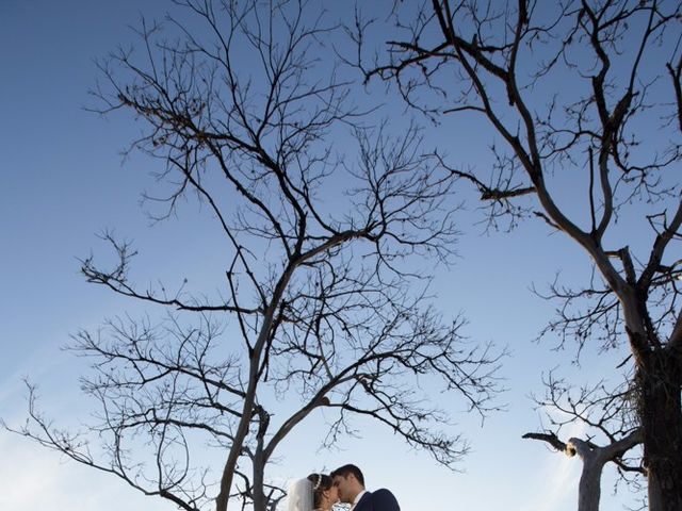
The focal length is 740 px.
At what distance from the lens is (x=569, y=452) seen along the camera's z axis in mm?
7641

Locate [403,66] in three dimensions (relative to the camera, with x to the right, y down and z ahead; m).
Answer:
(0.78, -2.36, 9.16)

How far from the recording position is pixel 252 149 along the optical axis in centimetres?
907

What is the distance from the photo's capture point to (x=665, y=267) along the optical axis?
8016mm

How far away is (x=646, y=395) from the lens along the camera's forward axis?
684cm

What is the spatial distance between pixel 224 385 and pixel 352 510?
14.1ft

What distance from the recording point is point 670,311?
828 centimetres

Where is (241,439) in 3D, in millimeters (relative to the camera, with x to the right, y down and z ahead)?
(-1075, 1983, 7934)

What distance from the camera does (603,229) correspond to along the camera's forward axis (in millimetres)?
7762

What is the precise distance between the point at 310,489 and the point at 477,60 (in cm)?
491

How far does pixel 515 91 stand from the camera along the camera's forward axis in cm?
794

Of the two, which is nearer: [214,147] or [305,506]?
[305,506]

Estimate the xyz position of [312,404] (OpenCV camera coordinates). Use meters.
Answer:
(-0.38, 1.99, 9.84)

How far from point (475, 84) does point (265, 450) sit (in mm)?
5090

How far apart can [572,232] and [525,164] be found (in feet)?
2.88

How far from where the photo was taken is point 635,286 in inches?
296

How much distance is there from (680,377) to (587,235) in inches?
68.1

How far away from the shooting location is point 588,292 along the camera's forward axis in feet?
28.8

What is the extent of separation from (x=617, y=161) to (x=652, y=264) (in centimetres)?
172

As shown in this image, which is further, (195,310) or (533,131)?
(195,310)

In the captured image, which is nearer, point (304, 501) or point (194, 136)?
point (304, 501)
